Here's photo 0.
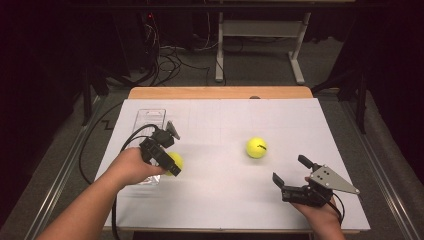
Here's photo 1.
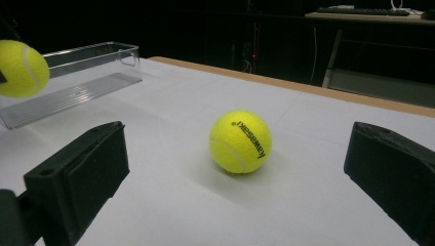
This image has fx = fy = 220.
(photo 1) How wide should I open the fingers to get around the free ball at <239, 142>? 6.1 cm
